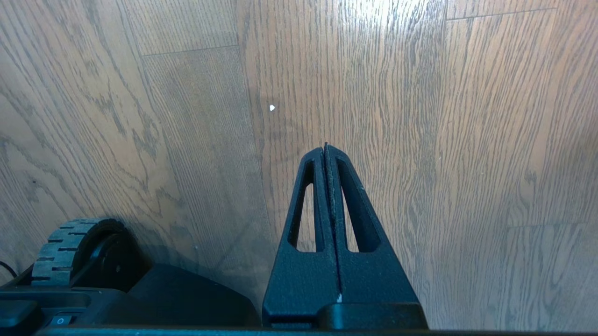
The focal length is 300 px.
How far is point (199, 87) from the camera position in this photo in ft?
1.303

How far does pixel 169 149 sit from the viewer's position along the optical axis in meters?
0.434

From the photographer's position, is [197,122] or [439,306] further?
[439,306]

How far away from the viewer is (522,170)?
0.435 m

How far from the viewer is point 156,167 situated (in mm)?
447

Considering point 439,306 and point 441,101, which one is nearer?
point 441,101

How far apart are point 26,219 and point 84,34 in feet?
1.092

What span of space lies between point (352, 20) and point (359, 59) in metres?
0.046

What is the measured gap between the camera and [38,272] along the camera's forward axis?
1.242ft

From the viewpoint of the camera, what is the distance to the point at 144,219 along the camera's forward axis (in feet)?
1.593

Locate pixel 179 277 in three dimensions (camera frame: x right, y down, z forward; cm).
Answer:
(-18.3, 17.8, 46.5)

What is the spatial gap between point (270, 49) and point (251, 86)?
0.053 m

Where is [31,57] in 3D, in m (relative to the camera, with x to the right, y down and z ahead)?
(-0.343, -0.136, 0.387)

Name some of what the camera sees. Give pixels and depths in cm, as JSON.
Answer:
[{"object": "floor", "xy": [467, 139], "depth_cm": 42.1}]

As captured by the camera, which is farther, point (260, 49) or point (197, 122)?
point (197, 122)

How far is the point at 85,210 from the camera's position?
1.580ft

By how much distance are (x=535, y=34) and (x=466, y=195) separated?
229mm

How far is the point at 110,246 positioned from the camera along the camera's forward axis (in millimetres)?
443
